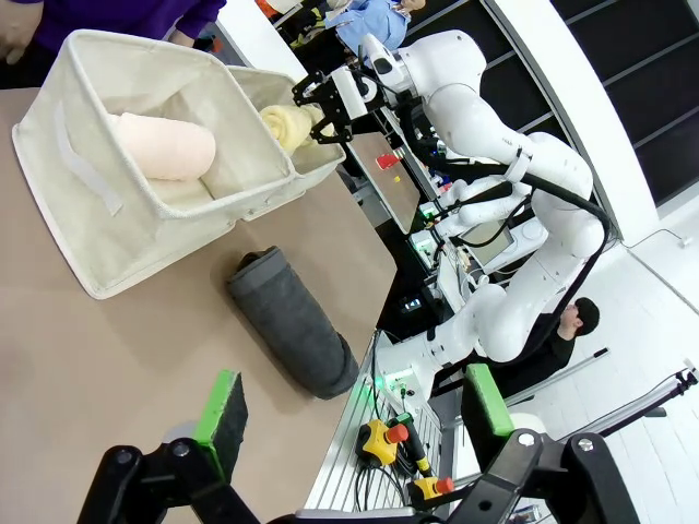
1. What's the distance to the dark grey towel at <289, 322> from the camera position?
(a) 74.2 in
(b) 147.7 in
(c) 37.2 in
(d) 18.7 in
d
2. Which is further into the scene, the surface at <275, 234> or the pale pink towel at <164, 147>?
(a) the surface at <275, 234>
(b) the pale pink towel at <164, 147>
a
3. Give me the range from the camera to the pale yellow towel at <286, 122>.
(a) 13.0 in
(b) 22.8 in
b
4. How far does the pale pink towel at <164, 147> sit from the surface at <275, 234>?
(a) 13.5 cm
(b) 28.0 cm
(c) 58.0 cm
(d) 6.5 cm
b
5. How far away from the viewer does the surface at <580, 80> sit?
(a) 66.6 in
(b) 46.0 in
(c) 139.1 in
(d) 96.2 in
c
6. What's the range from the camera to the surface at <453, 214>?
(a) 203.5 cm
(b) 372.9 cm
a
